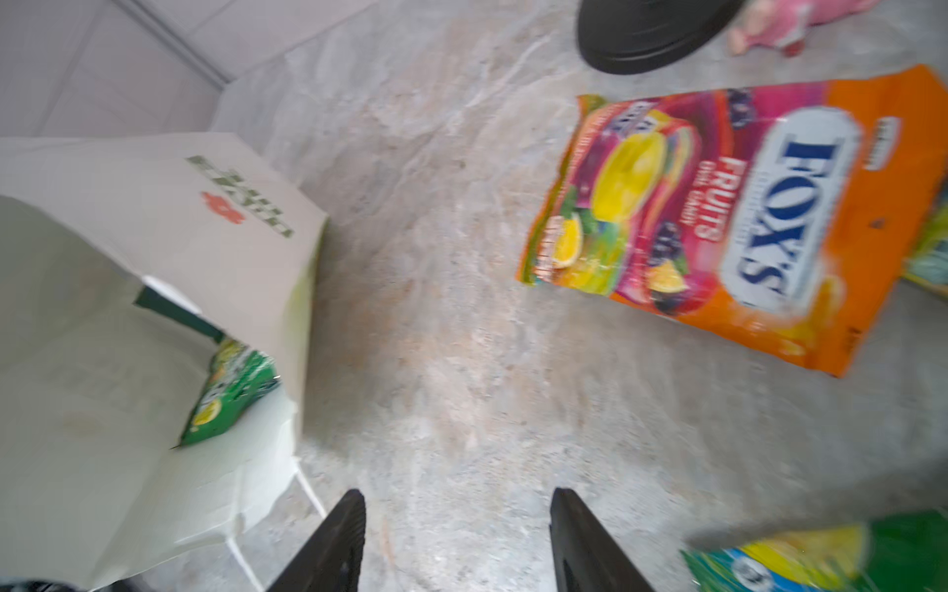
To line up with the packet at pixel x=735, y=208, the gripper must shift right.
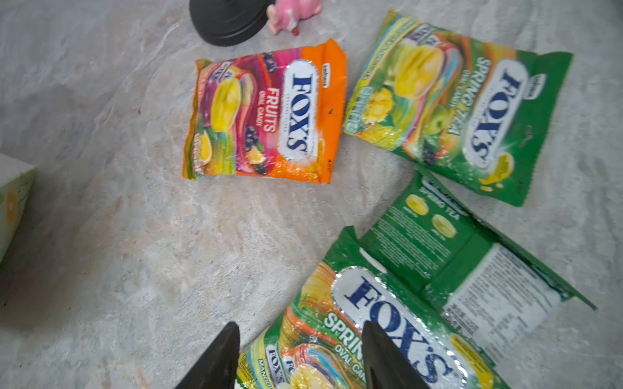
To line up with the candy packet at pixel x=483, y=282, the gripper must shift right.
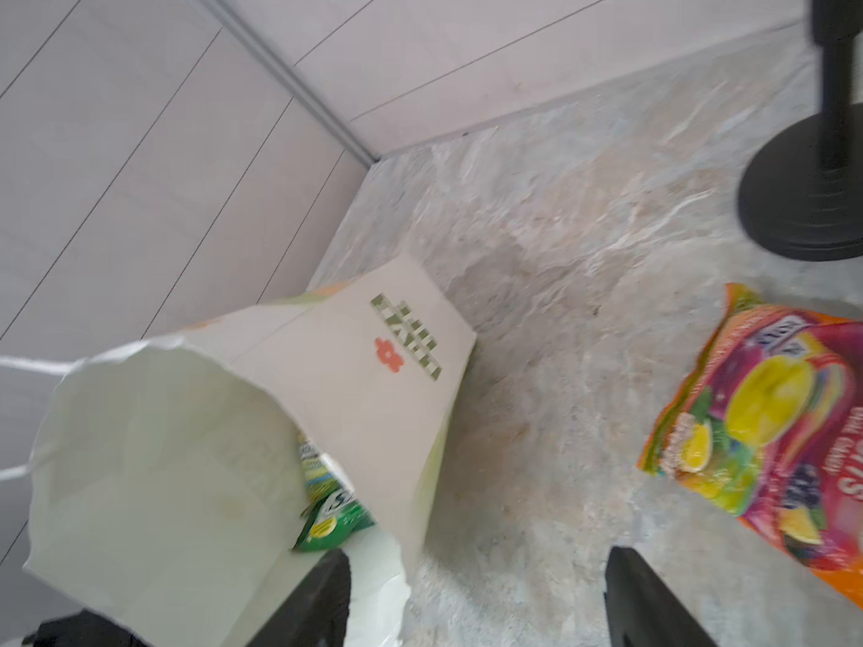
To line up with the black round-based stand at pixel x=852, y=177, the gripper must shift right.
